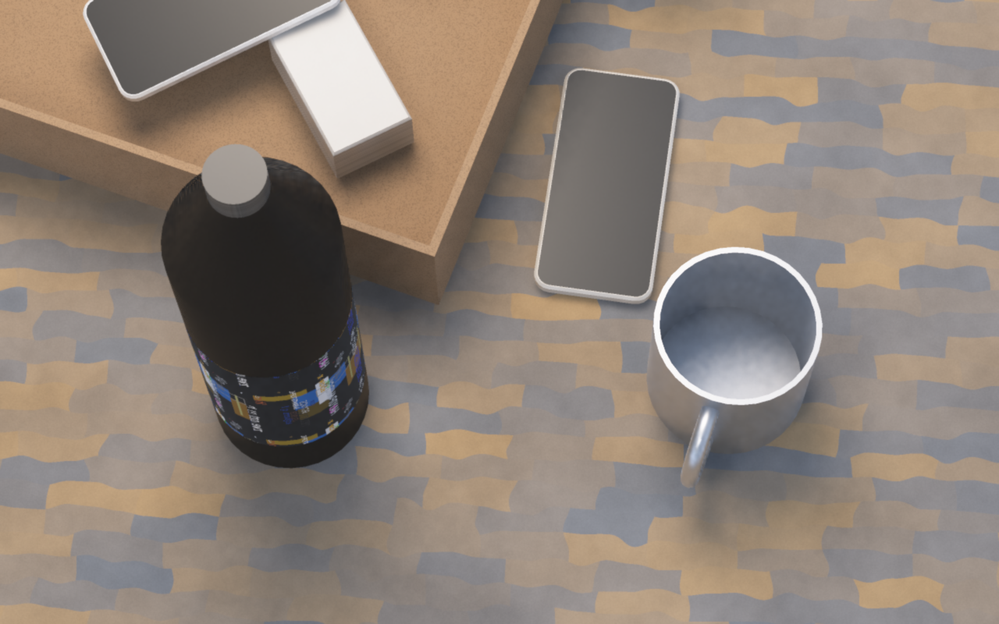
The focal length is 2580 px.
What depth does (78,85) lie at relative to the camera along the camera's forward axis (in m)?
1.532

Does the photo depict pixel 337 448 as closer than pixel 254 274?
No

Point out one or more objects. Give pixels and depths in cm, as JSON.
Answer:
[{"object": "phone", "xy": [607, 186], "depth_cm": 150.0}, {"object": "mug", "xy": [731, 352], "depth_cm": 146.8}]

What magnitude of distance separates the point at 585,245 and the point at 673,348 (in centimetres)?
7.9

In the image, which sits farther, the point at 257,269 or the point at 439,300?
the point at 439,300

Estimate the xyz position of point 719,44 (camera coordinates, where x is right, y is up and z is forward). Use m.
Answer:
(0.132, 0.160, 1.541)

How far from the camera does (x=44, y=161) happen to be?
150.4cm

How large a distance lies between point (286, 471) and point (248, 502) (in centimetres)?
2.7

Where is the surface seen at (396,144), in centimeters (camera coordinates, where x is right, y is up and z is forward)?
(-6.0, 9.8, 150.7)

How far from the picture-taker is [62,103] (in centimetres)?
152.8

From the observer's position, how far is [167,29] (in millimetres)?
1498

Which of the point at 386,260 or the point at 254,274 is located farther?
the point at 386,260

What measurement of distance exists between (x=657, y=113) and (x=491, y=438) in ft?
0.725

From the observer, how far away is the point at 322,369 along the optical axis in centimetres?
132.4

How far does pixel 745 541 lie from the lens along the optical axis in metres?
1.432

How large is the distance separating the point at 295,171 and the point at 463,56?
313 millimetres

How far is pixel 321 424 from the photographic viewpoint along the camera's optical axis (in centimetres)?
139.5

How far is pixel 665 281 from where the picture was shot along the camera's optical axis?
1488mm
